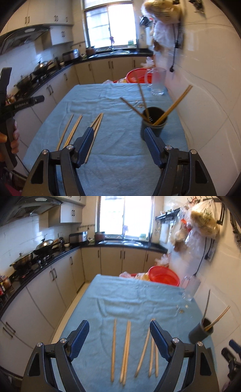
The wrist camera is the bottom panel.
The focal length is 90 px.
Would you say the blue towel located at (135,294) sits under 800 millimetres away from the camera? Yes
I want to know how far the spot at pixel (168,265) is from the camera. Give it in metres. 1.182 metres
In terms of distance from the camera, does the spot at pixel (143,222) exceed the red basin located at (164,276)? Yes
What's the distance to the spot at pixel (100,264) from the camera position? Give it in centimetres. 152.8 centimetres
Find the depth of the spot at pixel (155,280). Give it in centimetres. 93.7 centimetres
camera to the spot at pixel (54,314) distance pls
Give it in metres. 0.947 metres
